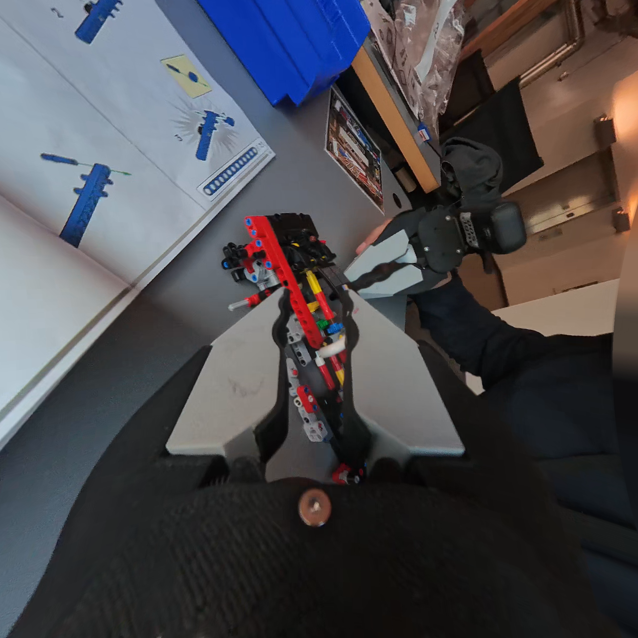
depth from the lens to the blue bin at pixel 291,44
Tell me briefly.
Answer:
About 0.28 metres from the camera.
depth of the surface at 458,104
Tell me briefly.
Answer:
About 2.70 metres from the camera.
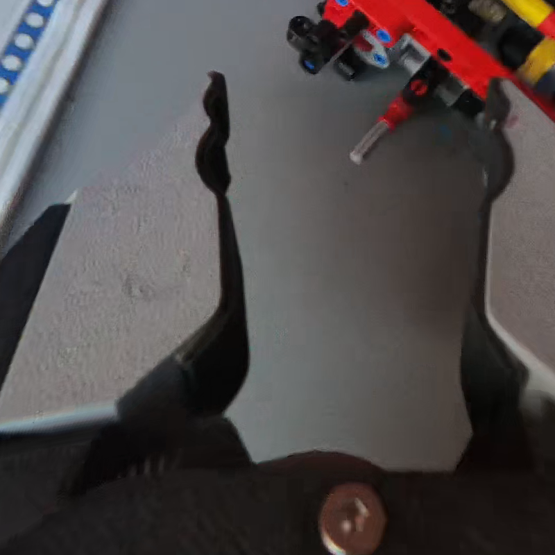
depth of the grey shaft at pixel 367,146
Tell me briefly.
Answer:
About 0.18 metres from the camera.
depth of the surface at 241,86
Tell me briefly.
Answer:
About 0.18 metres from the camera.
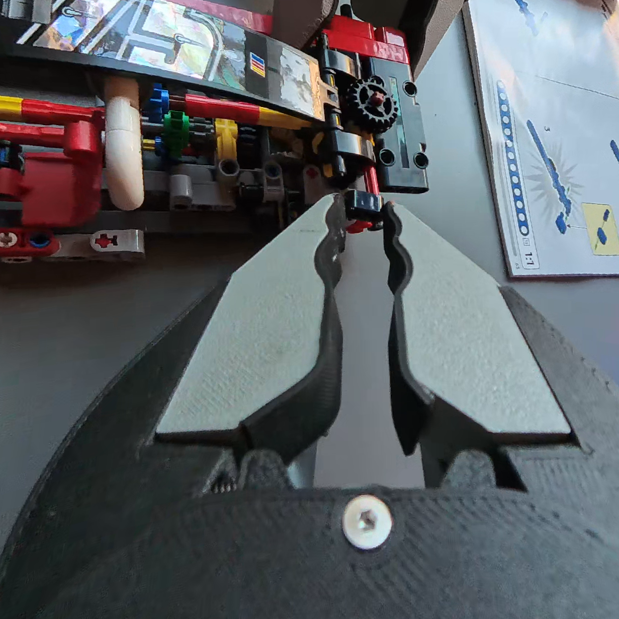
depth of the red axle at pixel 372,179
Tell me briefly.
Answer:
About 0.14 metres from the camera.
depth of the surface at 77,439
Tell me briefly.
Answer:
About 0.07 metres from the camera.
